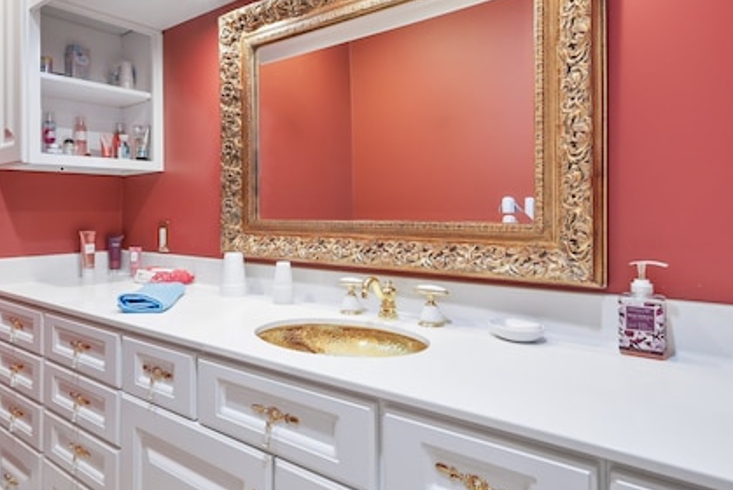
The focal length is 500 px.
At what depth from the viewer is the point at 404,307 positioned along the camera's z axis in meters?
1.36

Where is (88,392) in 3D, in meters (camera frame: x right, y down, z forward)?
(-0.76, 0.40, 1.28)

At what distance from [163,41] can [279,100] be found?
2.38 feet

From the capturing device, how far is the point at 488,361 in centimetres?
97

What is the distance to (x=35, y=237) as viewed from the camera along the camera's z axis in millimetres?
1844

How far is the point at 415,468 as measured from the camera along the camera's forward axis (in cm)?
78

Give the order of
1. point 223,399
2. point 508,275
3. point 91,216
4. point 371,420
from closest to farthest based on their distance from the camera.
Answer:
point 371,420 → point 223,399 → point 508,275 → point 91,216

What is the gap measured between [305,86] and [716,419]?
49.6 inches

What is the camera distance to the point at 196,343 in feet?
3.36

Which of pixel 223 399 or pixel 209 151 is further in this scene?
pixel 209 151

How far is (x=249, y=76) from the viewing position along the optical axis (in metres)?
1.63

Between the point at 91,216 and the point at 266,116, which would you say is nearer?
the point at 266,116

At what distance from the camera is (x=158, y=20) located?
181 cm

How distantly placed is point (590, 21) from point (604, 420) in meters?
0.79

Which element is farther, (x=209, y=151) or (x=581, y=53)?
(x=209, y=151)

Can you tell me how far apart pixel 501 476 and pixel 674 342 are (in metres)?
0.53

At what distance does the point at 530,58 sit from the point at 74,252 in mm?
1838

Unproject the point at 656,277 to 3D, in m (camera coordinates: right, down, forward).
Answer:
(0.55, 0.06, 1.08)

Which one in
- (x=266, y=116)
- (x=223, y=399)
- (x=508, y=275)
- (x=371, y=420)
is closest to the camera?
(x=371, y=420)

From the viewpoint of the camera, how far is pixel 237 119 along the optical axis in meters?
1.67

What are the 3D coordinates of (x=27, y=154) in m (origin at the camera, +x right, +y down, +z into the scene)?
(-1.16, -0.31, 1.54)

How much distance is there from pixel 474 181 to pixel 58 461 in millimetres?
1423

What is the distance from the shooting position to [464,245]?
1260 mm
